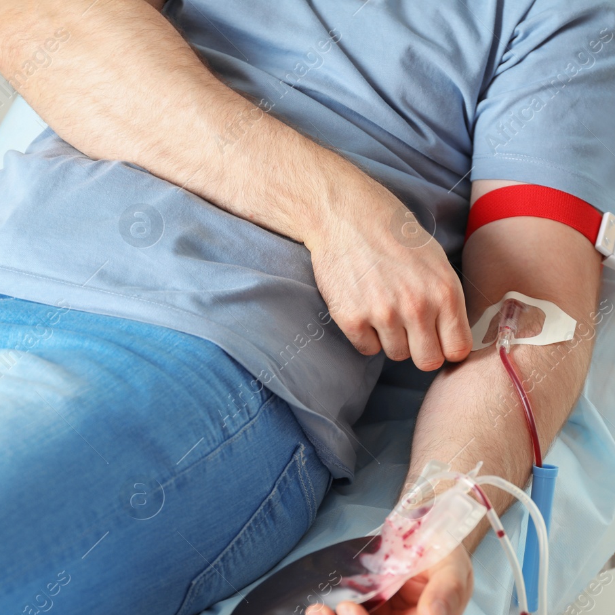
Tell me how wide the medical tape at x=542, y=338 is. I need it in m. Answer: 0.032 m
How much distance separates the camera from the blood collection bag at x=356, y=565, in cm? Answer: 58.9 cm
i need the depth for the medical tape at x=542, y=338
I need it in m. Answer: 0.735 m
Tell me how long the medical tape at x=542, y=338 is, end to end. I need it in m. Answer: 0.066 m
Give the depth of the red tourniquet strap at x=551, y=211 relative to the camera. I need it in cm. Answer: 76.6 cm
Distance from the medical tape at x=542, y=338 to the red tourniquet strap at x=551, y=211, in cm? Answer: 9.4 cm
